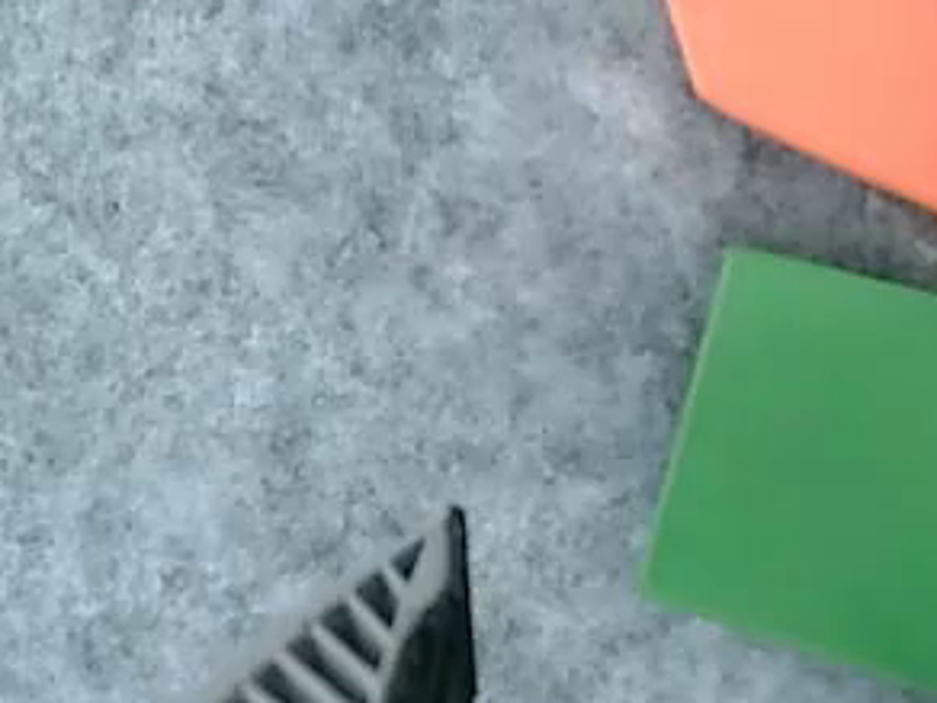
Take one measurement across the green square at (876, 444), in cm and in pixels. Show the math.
True size ≈ 3.5 cm
Opposite edges: (817, 654), (920, 293)
Apparent size = √((920 − 817)² + (654 − 293)²) = 375 px
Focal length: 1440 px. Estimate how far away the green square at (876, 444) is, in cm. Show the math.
Distance from the camera = focal length × true size / apparent size = 1440 × 3.5 / 375 = 13.4 cm
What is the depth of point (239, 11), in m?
0.163
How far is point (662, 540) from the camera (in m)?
0.139
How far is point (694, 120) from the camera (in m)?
0.148
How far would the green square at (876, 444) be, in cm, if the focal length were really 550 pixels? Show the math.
Distance from the camera = focal length × true size / apparent size = 550 × 3.5 / 375 = 5.1 cm
